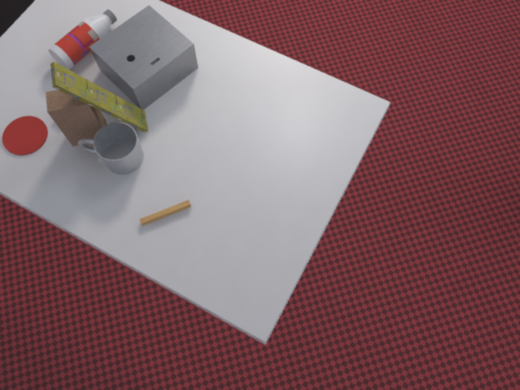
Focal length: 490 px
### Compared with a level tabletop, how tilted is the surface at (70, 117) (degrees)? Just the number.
90

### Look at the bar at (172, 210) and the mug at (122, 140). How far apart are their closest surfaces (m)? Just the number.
0.105

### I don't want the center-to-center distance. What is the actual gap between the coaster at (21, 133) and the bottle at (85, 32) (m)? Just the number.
0.126

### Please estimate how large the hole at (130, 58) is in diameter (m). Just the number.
0.017

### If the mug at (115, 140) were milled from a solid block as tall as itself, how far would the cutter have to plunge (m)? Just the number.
0.061

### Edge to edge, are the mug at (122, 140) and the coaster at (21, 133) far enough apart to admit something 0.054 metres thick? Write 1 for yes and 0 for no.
1

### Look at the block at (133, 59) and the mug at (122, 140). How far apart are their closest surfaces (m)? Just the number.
0.071

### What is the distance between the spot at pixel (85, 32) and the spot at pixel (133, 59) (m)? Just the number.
0.140

